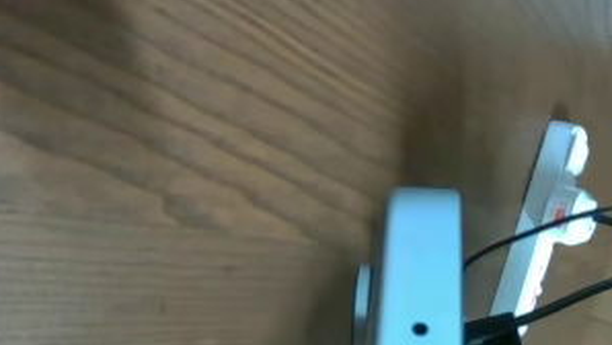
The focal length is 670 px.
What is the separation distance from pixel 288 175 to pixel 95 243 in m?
0.11

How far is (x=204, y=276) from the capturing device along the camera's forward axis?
30.5 cm

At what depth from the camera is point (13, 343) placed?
0.787 feet

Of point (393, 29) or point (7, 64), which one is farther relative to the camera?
point (393, 29)

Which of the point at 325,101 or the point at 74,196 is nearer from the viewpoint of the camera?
the point at 74,196

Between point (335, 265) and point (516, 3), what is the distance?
0.25 m

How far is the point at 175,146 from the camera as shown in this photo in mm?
276

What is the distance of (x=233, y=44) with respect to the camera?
287 millimetres

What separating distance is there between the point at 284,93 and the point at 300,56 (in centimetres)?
1.9

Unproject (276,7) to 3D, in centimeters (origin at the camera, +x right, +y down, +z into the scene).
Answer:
(-1.2, -7.1, 30.1)

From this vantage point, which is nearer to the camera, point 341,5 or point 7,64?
point 7,64

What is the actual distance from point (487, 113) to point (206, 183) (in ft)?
0.92

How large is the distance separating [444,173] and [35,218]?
30.0 centimetres

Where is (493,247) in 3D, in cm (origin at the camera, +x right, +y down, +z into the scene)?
(15.8, 6.3, 54.4)

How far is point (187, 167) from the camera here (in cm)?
28.3

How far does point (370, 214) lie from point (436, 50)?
0.362 feet

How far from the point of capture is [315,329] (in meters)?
0.39

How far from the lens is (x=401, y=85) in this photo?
39.6cm

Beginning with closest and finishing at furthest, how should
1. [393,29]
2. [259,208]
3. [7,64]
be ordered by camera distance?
[7,64] → [259,208] → [393,29]

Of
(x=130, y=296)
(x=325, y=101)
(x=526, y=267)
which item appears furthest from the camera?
(x=526, y=267)

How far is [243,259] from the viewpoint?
0.32 meters

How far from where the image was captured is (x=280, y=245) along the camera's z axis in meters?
0.34

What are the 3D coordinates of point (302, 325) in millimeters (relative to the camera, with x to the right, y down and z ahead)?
(-1, 86, 373)
